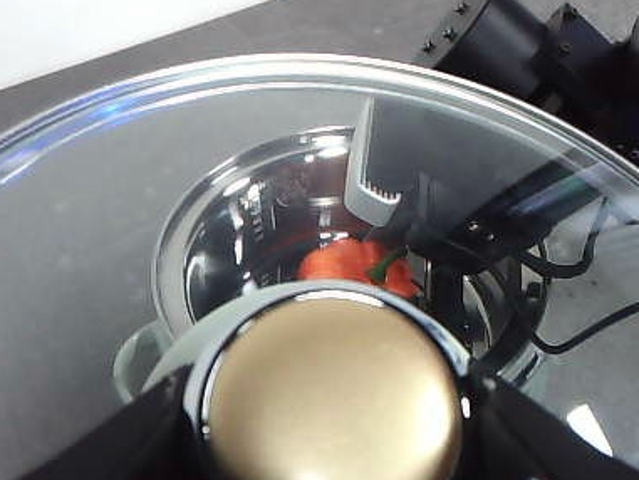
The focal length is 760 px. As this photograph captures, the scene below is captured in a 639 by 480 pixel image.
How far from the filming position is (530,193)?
0.238 metres

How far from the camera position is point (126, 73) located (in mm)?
843

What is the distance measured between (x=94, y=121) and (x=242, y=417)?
131 mm

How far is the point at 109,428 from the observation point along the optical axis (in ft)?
0.344

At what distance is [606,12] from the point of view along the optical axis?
0.864m

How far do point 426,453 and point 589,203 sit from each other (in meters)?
0.149

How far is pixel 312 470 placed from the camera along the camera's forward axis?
0.103 m

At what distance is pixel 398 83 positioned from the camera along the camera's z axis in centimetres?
23.4

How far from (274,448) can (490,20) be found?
0.863ft

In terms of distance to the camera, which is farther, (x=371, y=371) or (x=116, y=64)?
(x=116, y=64)

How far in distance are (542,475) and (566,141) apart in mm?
157

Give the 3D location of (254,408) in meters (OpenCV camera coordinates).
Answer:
(-0.009, 0.024, 0.107)

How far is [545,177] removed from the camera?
0.235 m

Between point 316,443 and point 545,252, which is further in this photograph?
point 545,252

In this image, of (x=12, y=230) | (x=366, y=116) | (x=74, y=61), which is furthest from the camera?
(x=74, y=61)

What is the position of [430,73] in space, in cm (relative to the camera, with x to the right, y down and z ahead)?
(3.4, -5.2, 23.4)

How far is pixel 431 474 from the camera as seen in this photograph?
0.340 feet

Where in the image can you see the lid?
(34, 266)
